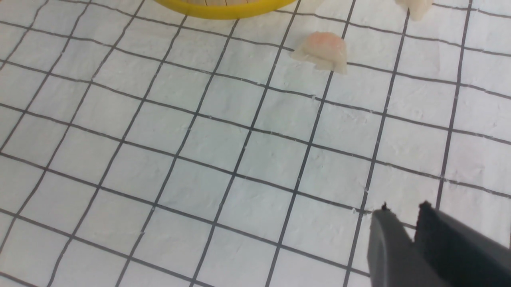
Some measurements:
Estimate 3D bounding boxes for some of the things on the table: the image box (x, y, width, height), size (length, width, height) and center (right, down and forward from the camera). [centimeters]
pink dumpling: [291, 32, 56, 42]; [4.6, 2.2, 1.7]; [5.6, -7.8, 30.2] cm

